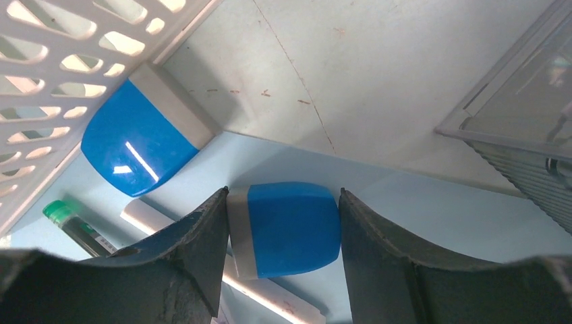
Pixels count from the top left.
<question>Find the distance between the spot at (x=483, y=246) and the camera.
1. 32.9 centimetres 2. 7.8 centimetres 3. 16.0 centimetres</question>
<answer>3. 16.0 centimetres</answer>
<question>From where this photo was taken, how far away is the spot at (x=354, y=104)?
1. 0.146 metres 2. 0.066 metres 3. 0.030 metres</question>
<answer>1. 0.146 metres</answer>
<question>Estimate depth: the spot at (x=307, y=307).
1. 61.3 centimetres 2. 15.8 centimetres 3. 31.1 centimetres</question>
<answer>2. 15.8 centimetres</answer>
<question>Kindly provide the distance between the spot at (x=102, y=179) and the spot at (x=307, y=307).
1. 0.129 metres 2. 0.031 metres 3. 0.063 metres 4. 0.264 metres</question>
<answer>1. 0.129 metres</answer>
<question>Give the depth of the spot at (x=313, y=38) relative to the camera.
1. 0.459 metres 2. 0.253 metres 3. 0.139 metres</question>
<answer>3. 0.139 metres</answer>
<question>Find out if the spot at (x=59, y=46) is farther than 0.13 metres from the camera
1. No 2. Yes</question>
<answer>1. No</answer>
